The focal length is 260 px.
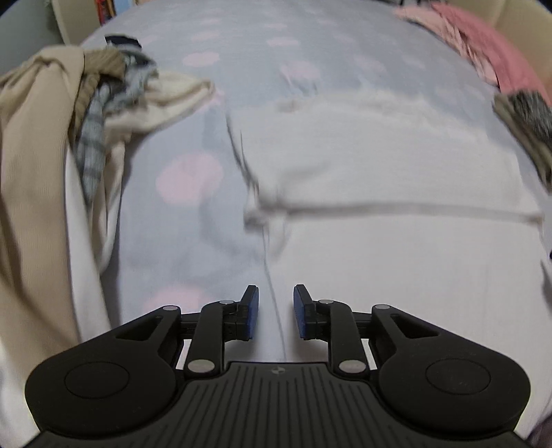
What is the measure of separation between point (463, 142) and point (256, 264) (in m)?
0.36

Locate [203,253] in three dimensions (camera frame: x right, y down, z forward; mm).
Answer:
(-62, 15, 208)

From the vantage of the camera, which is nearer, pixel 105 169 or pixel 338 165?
pixel 105 169

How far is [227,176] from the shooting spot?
244 millimetres

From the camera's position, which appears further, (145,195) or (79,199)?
(145,195)

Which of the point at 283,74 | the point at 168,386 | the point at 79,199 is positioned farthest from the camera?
the point at 283,74

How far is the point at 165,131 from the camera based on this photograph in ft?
0.88

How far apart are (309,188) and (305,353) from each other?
14.5 cm

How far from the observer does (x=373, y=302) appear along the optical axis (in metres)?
0.20

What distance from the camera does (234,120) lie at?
0.25m

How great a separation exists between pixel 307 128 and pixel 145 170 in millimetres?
184

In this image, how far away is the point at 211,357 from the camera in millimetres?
66

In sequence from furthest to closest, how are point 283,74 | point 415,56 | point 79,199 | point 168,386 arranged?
point 415,56
point 283,74
point 79,199
point 168,386

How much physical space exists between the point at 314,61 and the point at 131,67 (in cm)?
29.4

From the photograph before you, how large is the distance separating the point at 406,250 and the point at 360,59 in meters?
0.40

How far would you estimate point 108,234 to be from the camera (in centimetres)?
18.8

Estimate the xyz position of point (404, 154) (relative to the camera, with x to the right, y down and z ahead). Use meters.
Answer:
(0.152, -0.097, 0.278)

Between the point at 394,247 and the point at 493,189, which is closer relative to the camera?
the point at 394,247

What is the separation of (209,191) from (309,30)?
51.3 centimetres

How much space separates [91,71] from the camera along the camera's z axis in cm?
17.2

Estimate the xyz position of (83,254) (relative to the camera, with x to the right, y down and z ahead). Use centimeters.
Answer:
(-13.7, 1.4, 14.5)

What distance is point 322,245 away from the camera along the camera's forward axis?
0.711ft

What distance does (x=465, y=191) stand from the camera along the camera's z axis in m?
0.26
